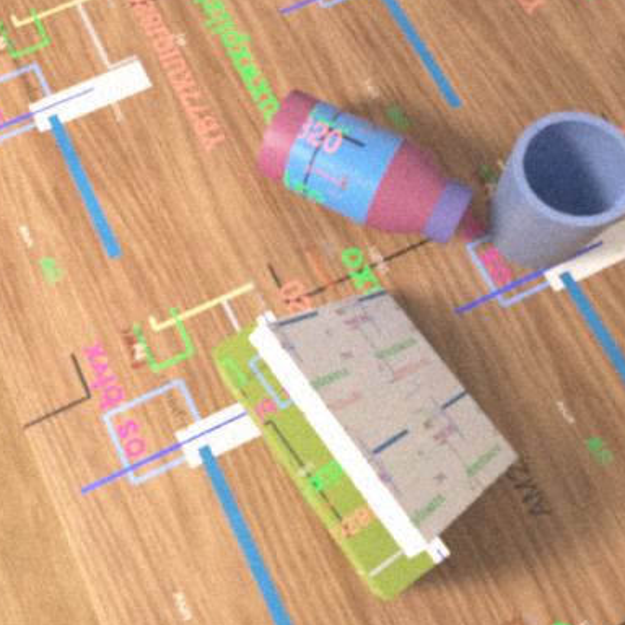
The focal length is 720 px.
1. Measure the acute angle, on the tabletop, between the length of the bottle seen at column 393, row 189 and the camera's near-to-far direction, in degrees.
67
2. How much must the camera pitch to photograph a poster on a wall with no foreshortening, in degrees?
71
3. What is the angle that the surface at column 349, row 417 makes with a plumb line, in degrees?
46
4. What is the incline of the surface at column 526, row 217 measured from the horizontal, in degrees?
88
